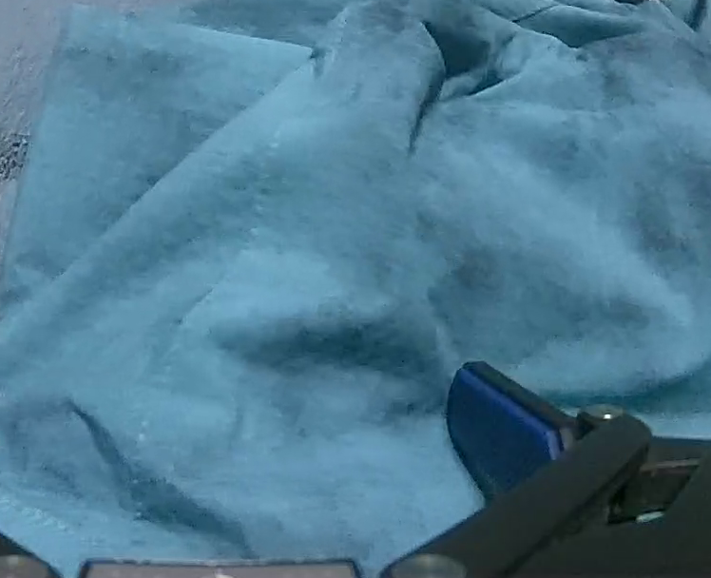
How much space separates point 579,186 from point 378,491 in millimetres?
98

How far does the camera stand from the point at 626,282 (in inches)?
6.50

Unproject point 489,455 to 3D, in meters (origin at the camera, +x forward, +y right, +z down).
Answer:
(0.127, 0.025, 0.031)

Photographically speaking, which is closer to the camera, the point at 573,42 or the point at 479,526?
the point at 479,526

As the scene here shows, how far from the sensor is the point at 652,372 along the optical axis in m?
0.152

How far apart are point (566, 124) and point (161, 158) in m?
0.113

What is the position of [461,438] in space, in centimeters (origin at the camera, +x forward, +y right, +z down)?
(13.7, 2.2, 2.9)

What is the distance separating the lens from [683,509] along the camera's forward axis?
75mm

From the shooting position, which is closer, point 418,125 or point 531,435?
point 531,435

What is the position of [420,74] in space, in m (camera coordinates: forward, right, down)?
(0.193, 0.020, -0.060)

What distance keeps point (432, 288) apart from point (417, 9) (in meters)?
0.098

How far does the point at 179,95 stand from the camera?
17.2 centimetres

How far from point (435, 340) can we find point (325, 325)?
0.024m

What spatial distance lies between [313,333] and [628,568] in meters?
0.090

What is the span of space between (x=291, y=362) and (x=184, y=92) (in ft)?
0.259

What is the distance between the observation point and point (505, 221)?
17.0cm

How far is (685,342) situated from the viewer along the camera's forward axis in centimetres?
15.7

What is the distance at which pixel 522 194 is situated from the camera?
0.576ft

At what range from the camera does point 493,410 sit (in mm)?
126

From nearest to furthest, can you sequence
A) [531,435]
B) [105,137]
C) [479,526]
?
[479,526]
[531,435]
[105,137]

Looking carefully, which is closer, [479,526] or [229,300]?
[479,526]

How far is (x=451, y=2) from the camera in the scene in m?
0.209

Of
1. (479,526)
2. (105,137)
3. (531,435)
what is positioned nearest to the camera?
(479,526)
